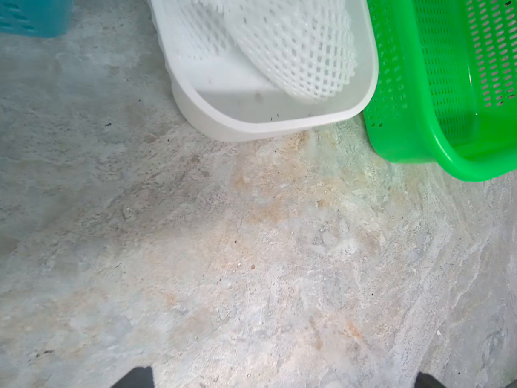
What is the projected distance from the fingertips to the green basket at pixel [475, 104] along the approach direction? 34.1 centimetres from the fingertips.
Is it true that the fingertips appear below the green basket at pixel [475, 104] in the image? Yes.
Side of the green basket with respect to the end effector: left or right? That's right.
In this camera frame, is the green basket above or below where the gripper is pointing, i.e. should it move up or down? Up, in the image.
